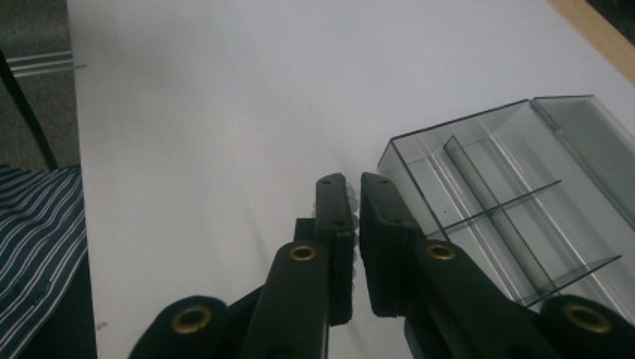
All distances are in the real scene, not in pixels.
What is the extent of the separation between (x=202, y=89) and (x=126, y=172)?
0.290 ft

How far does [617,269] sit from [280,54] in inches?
11.70

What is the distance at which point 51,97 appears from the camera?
1024 millimetres

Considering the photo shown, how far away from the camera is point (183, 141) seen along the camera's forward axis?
9.32 inches

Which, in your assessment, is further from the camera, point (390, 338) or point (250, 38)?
point (250, 38)

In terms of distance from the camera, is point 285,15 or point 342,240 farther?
point 285,15

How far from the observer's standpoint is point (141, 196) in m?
0.21

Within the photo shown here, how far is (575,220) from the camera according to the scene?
0.23 metres

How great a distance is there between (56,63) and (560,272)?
4.709ft

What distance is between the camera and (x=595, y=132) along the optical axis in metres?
0.29

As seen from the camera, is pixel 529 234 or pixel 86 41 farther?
pixel 86 41

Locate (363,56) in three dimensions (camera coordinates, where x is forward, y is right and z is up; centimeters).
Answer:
(30.5, 4.3, 11.6)

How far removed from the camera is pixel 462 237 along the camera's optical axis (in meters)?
0.23

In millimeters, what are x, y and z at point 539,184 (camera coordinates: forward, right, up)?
(248, 171, -4)

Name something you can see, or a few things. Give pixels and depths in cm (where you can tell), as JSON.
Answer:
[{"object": "beads", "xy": [352, 225]}, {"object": "striped sleeve", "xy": [33, 247], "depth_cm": 24.6}]

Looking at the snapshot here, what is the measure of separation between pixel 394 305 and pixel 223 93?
0.23m

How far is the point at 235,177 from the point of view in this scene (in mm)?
229

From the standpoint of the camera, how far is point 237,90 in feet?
0.87
